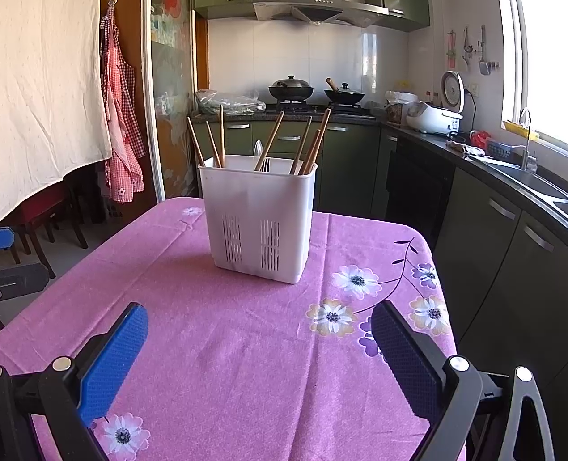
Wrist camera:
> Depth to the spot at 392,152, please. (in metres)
1.495 metres
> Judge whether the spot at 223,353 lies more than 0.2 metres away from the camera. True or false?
true
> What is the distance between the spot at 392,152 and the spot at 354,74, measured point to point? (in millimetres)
964 millimetres
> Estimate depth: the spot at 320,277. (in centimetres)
39.3 centimetres
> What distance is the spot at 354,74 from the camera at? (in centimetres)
198.3 centimetres
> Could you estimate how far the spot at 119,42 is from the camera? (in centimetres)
93.6 centimetres
